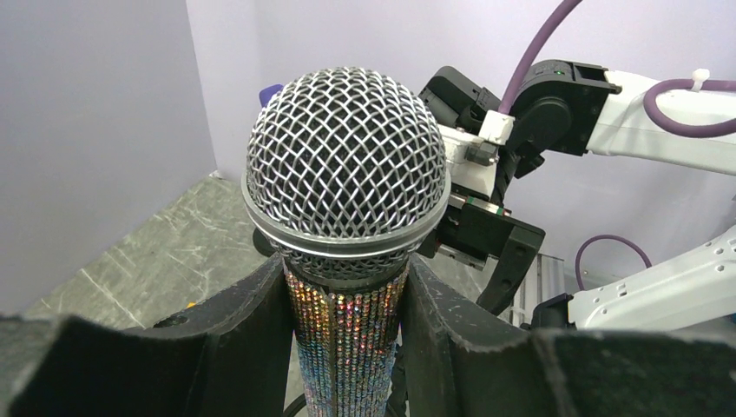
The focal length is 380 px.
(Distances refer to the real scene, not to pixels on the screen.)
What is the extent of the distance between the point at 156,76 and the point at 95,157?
7.18 inches

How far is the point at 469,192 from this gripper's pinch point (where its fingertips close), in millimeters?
158

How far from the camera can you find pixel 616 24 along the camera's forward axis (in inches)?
19.71

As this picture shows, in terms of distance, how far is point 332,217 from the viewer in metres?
0.081

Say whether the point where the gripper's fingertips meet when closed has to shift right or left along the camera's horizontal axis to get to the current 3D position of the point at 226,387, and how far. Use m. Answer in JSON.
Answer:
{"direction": "left", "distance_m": 0.021}

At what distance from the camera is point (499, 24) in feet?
1.796

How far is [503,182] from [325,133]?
0.281m

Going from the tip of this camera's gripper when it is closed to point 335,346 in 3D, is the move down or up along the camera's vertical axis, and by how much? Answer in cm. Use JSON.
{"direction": "down", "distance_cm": 2.4}

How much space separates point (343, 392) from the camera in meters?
0.129

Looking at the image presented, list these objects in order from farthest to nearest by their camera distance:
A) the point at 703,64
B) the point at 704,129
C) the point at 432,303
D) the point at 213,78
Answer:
the point at 213,78 → the point at 703,64 → the point at 704,129 → the point at 432,303

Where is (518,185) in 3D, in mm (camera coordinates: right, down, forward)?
(276, -46, 680)

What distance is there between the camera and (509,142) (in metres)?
0.308

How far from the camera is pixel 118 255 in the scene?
26.00 inches

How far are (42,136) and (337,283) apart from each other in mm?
640

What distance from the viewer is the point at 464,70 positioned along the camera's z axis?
0.601 metres

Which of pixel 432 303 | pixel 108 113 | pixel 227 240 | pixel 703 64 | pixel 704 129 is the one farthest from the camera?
pixel 227 240

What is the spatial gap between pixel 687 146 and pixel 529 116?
121 millimetres

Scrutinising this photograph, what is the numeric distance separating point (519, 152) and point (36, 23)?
24.46 inches

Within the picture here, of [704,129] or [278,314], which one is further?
[704,129]

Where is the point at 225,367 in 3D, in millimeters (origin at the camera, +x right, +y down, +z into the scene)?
(-27, 29, 70)

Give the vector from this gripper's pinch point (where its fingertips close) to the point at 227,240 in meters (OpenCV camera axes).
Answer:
(-0.260, 0.039, 0.566)

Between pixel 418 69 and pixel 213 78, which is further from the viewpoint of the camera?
pixel 213 78

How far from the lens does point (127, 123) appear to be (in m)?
0.651

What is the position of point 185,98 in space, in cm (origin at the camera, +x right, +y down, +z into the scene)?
(-37.0, -22.8, 75.8)

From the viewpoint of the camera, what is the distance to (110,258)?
25.76 inches

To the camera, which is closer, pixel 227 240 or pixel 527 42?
pixel 527 42

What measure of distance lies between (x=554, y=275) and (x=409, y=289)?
27.28 inches
